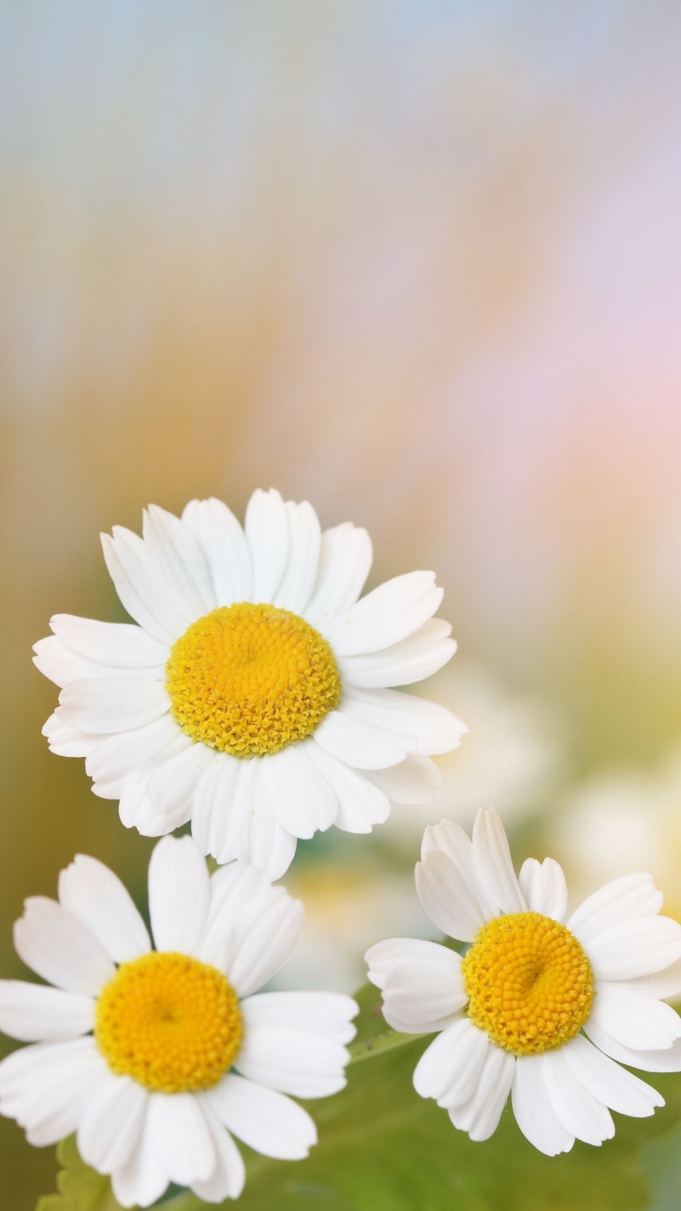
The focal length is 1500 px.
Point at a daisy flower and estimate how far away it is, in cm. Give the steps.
Position in the image: (253, 682)
Edge pixels: (35, 656), (449, 711)
Size in pixels = √((449 - 35)² + (711 - 656)²) = 418 px
Real size ≈ 2.4 cm
Depth = focal length × real size / size in pixels = 1500 × 2.4 / 418 = 8.6 cm
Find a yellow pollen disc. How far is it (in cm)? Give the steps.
Position in the image: (251, 680)
Edge pixels: (166, 683), (338, 676)
Size in pixels = √((338 - 166)² + (683 - 676)²) = 172 px
Real size ≈ 1.0 cm
Depth = focal length × real size / size in pixels = 1500 × 1.0 / 172 = 8.7 cm
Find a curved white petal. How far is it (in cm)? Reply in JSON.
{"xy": [297, 1042], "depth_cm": 7.3}
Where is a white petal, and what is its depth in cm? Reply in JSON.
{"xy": [80, 665], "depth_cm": 8.7}
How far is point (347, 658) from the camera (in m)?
0.09
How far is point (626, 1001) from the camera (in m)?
0.08
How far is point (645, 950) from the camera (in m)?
0.08
